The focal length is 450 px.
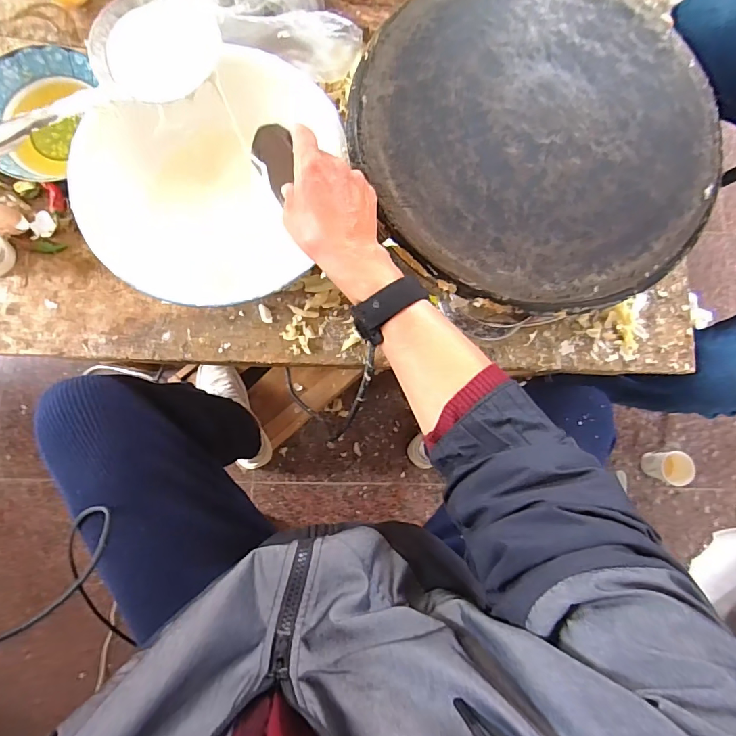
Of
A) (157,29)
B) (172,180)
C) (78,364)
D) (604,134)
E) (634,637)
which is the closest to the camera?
(634,637)

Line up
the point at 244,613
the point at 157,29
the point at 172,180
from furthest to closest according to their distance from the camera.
1. the point at 172,180
2. the point at 157,29
3. the point at 244,613

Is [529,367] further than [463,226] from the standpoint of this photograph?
Yes

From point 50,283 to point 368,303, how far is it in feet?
1.479

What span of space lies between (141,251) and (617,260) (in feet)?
1.611

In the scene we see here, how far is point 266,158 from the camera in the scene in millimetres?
450

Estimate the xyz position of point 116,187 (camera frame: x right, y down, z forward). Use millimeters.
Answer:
(-284, -204, 490)

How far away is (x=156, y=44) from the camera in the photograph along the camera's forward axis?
15.02 inches

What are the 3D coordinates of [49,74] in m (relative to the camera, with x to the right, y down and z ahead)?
(-0.406, -0.374, 0.546)

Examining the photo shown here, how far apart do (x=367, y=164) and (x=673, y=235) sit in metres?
0.308

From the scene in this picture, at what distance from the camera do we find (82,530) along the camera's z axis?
0.435 meters

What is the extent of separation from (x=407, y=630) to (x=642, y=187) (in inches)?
17.68

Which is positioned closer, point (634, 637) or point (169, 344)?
point (634, 637)

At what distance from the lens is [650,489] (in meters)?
1.073

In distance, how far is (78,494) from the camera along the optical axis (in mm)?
430

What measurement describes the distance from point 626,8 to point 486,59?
0.165 m

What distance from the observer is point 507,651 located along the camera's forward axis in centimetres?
22.7

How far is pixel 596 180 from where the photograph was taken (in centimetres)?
44.3

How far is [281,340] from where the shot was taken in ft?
1.829

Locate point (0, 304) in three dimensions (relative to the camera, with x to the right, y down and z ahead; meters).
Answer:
(-0.453, -0.079, 0.532)

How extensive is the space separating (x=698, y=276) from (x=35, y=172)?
1351 mm

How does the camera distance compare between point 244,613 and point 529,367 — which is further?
point 529,367

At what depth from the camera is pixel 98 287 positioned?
0.549 metres
